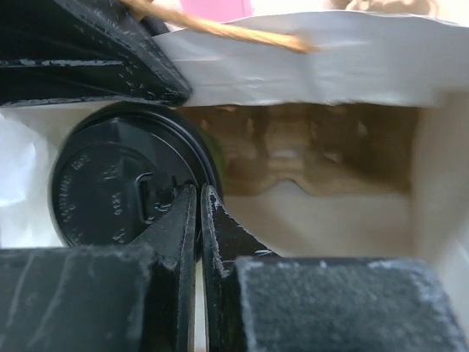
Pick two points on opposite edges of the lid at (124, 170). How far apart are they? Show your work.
Actual span ~ 8.0 cm
Opposite edges: (53, 211), (196, 130)
Span in the image = sqrt((196 - 53)**2 + (211 - 130)**2) = 164 px
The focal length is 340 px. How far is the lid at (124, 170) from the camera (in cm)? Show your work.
Depth = focal length * actual span / span in the image = 340 * 8.0 / 164 = 16.6 cm
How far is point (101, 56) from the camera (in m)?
0.110
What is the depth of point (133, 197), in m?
0.155
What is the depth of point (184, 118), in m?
0.153
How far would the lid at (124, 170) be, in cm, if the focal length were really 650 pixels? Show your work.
Depth = focal length * actual span / span in the image = 650 * 8.0 / 164 = 31.7 cm
